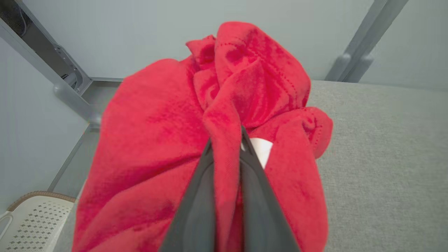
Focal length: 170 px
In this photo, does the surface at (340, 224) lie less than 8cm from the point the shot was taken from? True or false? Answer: false
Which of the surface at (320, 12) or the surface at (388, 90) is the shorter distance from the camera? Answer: surface at (388, 90)
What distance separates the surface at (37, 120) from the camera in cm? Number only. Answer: 40.1
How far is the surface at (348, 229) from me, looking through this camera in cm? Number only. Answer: 15.2
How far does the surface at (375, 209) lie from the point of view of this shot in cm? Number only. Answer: 16.0
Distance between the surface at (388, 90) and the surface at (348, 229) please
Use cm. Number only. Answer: 22.7
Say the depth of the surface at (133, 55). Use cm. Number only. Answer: 60.0
